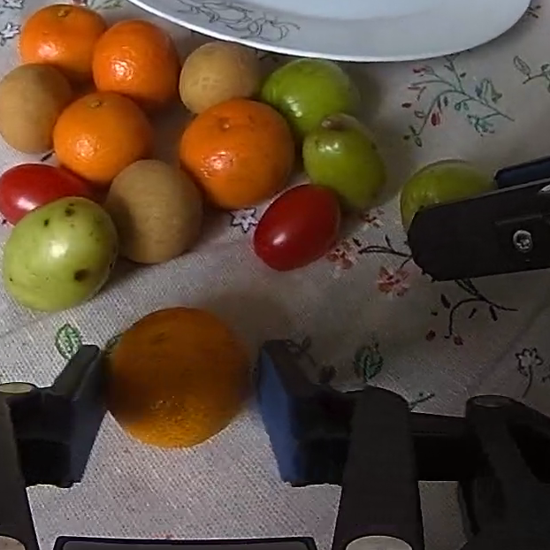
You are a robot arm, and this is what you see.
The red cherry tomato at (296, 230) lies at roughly 18.1 cm from the camera.
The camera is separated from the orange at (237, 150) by 18.7 cm.
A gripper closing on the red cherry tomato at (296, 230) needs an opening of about 2.8 cm.
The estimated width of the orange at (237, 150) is 3.2 cm.
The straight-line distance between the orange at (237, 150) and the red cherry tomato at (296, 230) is 2.8 cm.
